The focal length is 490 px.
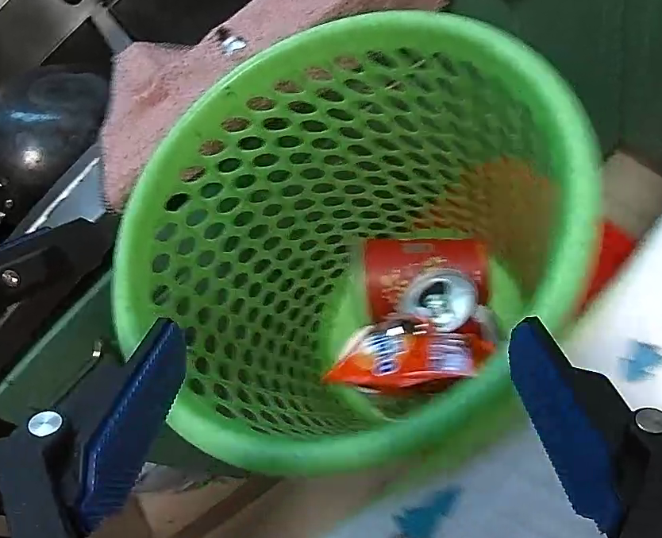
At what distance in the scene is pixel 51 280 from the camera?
146 millimetres

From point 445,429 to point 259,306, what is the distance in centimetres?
24.0

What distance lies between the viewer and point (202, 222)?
337mm

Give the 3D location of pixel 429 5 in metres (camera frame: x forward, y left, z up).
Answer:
(0.397, -0.092, 0.241)

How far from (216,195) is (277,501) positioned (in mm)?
789

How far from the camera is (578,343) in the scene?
171mm

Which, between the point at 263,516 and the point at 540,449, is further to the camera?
the point at 263,516

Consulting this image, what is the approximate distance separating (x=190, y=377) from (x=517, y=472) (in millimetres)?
173

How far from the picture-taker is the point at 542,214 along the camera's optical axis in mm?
265

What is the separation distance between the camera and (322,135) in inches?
14.27

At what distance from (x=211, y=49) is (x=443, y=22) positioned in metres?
0.225

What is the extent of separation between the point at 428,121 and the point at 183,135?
0.172 metres

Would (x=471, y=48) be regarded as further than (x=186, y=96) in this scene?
No

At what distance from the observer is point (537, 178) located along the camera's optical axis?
9.90 inches

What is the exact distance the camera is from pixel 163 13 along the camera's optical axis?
642 millimetres

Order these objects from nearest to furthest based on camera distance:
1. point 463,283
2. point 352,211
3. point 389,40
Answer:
point 389,40, point 463,283, point 352,211

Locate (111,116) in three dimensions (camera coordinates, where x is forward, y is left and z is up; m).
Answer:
(0.419, 0.212, 0.140)

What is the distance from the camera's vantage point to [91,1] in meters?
0.635

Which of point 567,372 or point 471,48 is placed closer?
point 567,372

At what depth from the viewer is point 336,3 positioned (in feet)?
1.159

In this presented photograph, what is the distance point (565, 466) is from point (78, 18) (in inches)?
33.19

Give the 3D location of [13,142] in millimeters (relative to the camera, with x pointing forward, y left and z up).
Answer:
(442, 350, 125)

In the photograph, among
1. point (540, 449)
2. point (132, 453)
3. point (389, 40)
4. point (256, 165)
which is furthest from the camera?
point (256, 165)
